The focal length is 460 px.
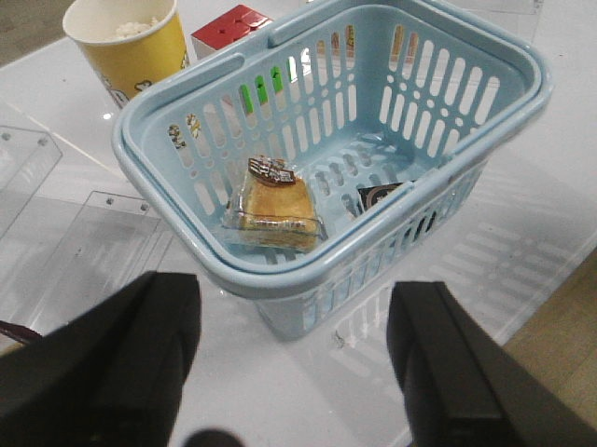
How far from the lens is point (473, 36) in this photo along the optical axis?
1.295 feet

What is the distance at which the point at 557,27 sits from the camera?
0.675 meters

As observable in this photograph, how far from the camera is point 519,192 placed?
515 millimetres

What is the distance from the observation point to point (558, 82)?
61.2cm

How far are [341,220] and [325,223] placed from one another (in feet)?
0.062

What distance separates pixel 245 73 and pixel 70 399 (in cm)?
37.9

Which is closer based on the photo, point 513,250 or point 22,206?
point 22,206

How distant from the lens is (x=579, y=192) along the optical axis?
20.01 inches

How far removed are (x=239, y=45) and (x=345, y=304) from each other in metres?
0.265

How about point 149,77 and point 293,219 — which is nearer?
point 293,219

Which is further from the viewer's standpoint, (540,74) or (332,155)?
(332,155)

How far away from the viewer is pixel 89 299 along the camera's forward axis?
0.484m

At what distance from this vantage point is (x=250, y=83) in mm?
429

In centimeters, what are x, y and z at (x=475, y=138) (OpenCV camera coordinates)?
(12.3, -4.5, 32.1)

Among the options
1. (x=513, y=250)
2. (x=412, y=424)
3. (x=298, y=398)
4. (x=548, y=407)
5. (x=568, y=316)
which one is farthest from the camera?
(x=568, y=316)

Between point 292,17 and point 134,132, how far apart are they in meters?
0.181

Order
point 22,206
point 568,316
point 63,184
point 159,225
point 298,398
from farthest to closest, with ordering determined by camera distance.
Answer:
point 568,316 > point 63,184 > point 159,225 > point 22,206 > point 298,398

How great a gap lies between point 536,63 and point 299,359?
321 millimetres

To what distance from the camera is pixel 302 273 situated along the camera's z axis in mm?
272

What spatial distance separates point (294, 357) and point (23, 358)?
377 millimetres

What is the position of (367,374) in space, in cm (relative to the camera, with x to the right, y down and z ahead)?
(6.1, 15.5, 41.4)

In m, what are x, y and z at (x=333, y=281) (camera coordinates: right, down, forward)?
(0.028, 0.064, 0.369)

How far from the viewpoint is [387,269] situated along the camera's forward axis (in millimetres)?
463
